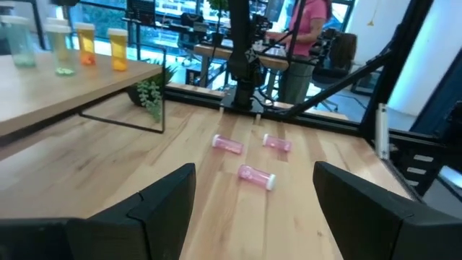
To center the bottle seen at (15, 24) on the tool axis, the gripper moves 0.290 m to the left and 0.084 m up.
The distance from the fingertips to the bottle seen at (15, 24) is 0.379 m.
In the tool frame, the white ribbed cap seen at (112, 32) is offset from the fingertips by 0.190 m to the left, 0.078 m up and 0.277 m forward.
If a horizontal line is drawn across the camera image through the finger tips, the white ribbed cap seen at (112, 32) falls above it.
